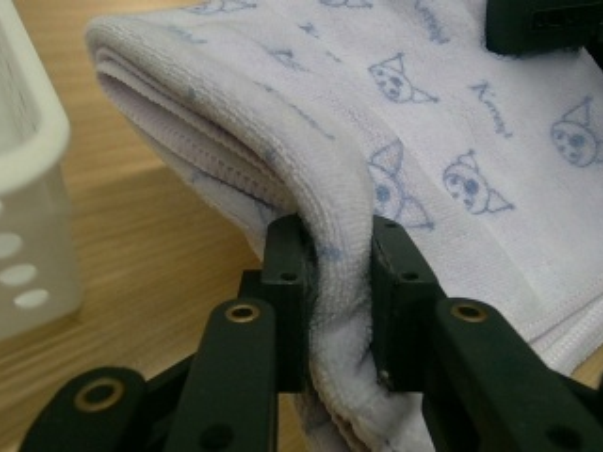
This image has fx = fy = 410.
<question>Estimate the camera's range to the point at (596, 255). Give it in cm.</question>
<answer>approx. 15.2 centimetres</answer>
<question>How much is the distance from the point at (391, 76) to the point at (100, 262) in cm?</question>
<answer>approx. 13.8 centimetres</answer>
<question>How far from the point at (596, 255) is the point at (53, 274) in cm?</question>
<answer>approx. 18.5 centimetres</answer>
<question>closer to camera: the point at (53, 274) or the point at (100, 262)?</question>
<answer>the point at (53, 274)</answer>
